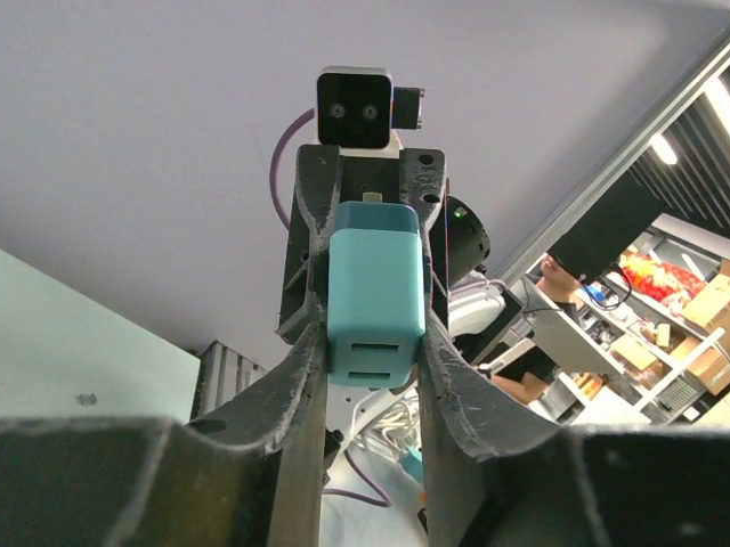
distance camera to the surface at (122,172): 66 cm
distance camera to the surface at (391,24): 66 cm
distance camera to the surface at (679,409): 408 cm
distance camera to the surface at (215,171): 69 cm
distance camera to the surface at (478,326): 54 cm
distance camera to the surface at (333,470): 73 cm
